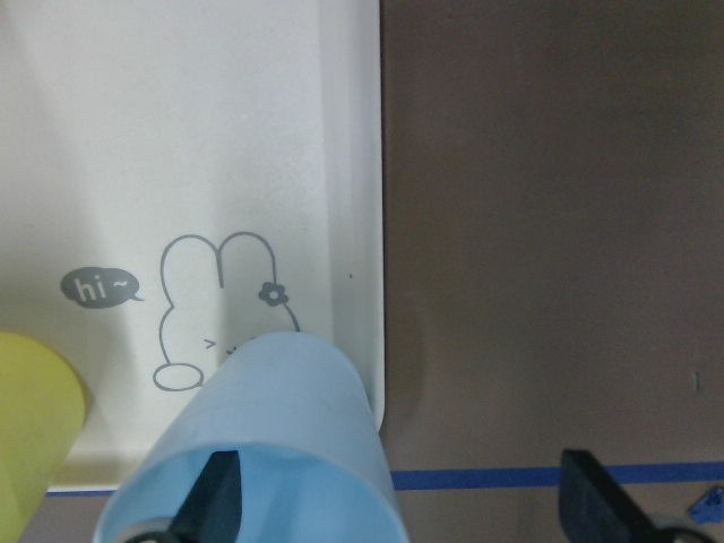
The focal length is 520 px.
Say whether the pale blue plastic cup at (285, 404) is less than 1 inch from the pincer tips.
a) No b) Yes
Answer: a
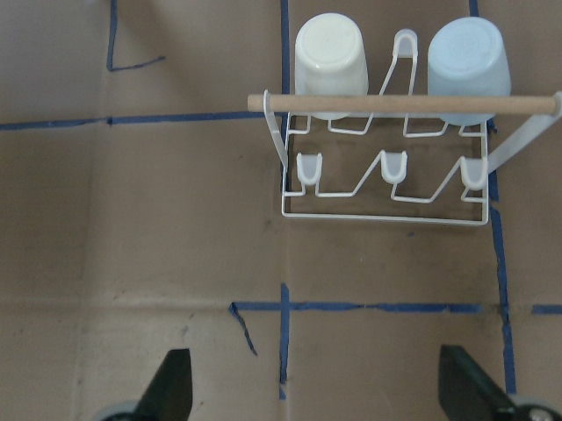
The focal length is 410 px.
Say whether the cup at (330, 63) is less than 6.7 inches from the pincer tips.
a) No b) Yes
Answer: a
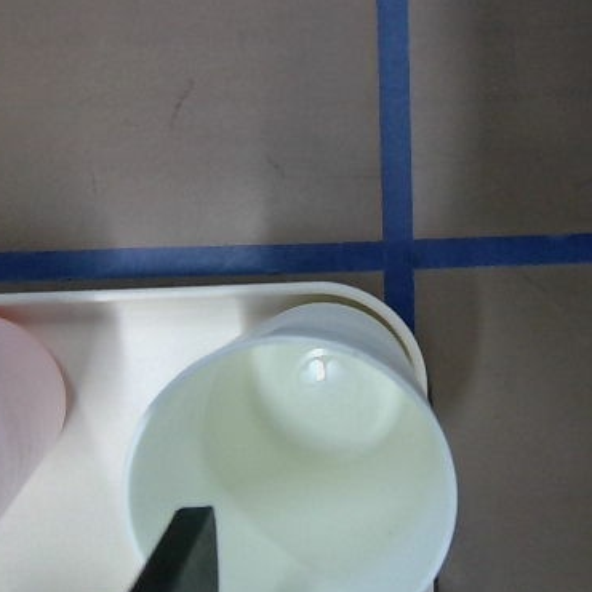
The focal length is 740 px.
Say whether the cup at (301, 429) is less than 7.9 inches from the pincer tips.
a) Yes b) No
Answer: a
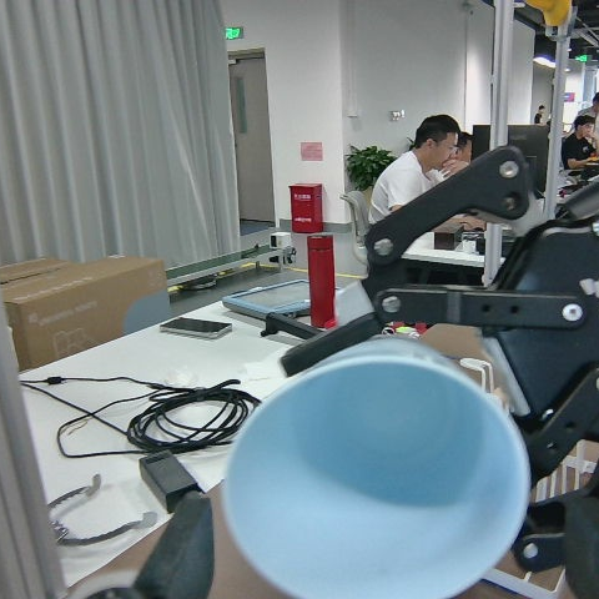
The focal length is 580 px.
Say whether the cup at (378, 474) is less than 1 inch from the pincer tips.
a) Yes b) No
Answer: b
